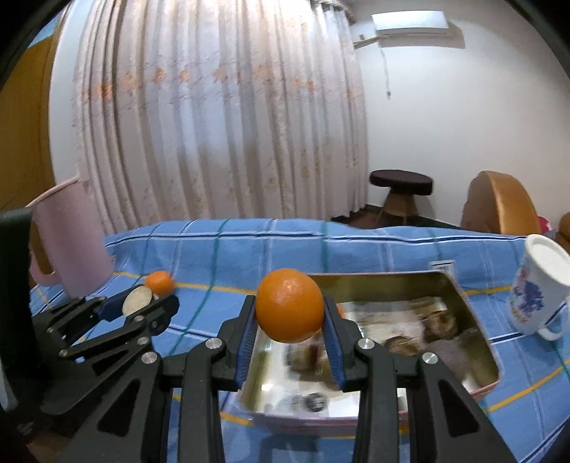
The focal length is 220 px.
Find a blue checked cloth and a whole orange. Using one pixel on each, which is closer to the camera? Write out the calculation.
Blue checked cloth: pixel (218, 261), depth ≈ 30.4 cm
Whole orange: pixel (289, 309), depth ≈ 9.8 cm
Compare the depths: 9.8 < 30.4
Closer: whole orange
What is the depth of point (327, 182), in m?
1.888
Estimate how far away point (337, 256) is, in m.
0.264
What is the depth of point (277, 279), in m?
0.108
